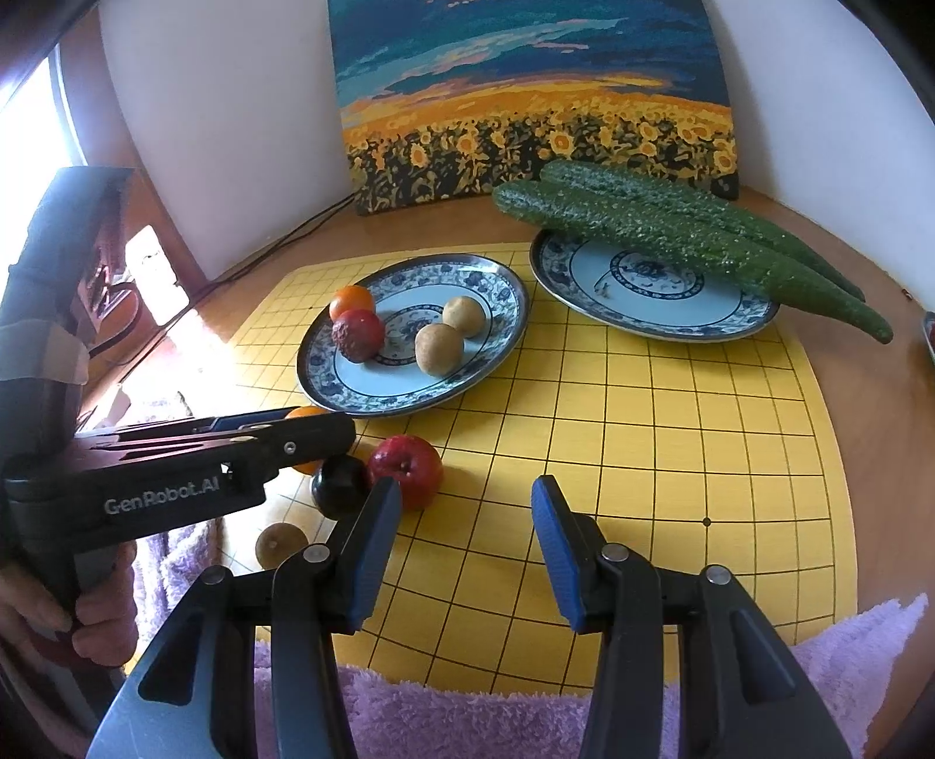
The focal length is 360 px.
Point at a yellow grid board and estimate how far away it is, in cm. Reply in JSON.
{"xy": [699, 454], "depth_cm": 13.2}
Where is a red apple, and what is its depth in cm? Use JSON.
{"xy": [407, 459], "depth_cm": 13.3}
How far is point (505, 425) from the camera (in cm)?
16.6
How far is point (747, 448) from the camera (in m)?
0.126
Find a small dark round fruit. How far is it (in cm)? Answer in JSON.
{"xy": [339, 483], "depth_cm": 13.5}
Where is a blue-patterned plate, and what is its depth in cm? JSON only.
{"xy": [410, 291], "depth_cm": 25.2}
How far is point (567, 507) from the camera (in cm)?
9.6
